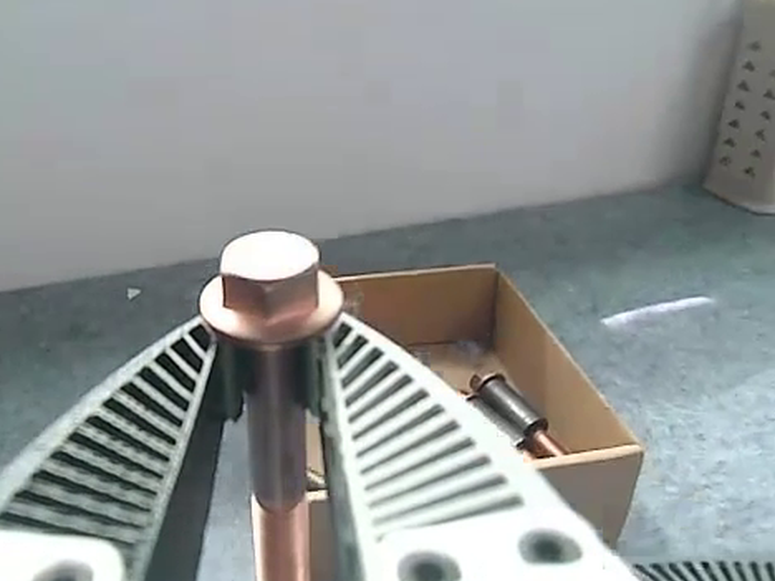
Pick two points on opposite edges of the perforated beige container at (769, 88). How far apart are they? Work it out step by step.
Real span ≈ 16.6 cm
Edge pixels: (759, 2), (759, 212)
Span in pixels = 212 - 2 = 210 px
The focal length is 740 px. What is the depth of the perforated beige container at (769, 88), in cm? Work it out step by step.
Depth = focal length × real span / span in pixels = 740 × 16.6 / 210 = 58.5 cm
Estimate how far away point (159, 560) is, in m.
0.084
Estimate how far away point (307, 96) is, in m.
0.516
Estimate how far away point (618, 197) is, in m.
0.635
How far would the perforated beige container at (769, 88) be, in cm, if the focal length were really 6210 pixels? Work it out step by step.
Depth = focal length × real span / span in pixels = 6210 × 16.6 / 210 = 490.9 cm
